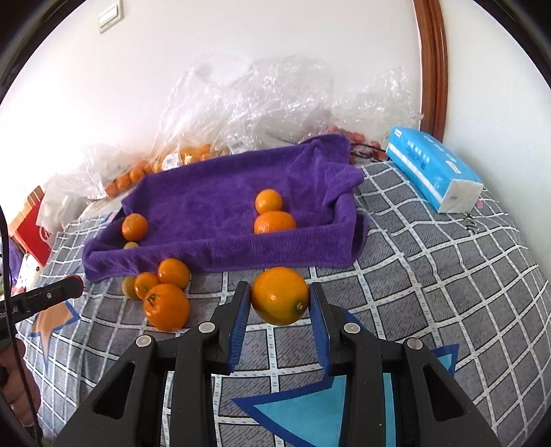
| depth at pixel 338,255 | 18.3 cm. |
| depth at the bed cover at 430,268 | 16.1 cm. |
| depth at the tissue pack at 434,168 | 20.3 cm. |
| depth at the greenish fruit at 128,287 | 17.7 cm. |
| depth at pixel 316,67 | 23.0 cm. |
